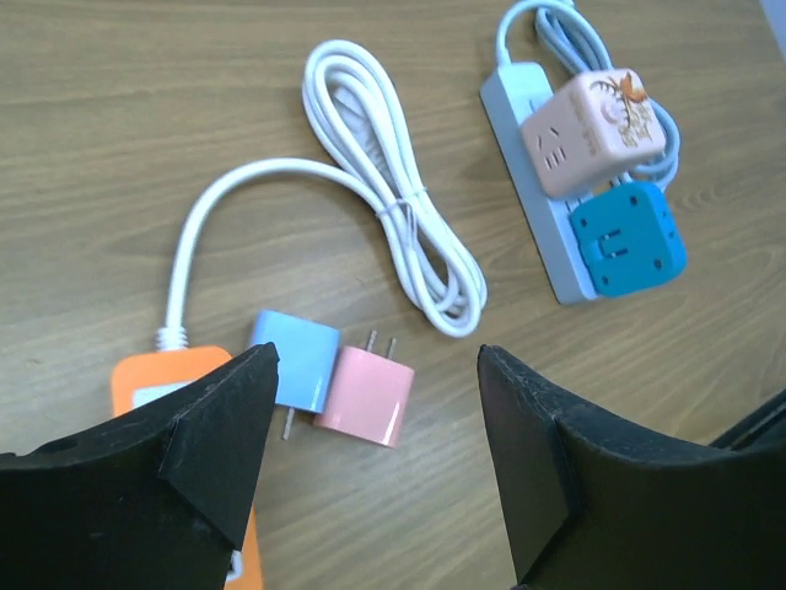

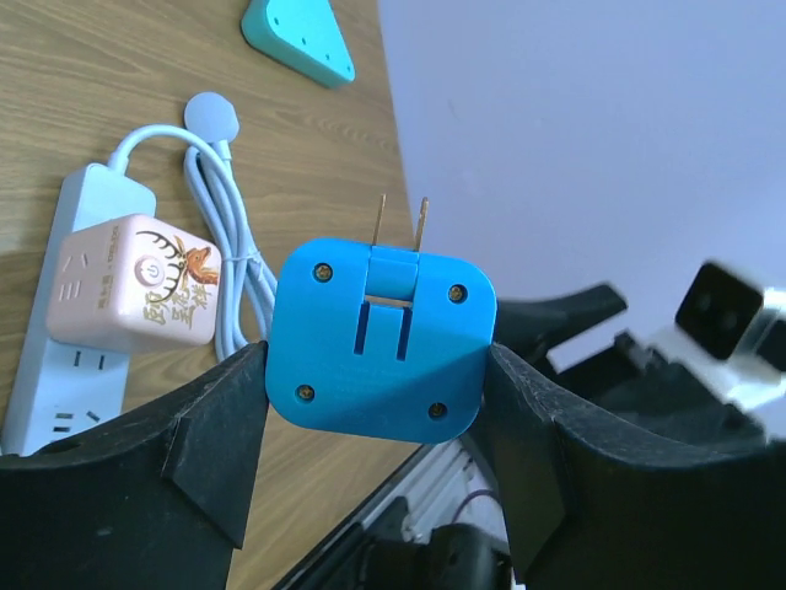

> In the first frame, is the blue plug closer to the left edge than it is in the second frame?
no
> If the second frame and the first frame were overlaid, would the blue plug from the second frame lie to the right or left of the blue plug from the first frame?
left
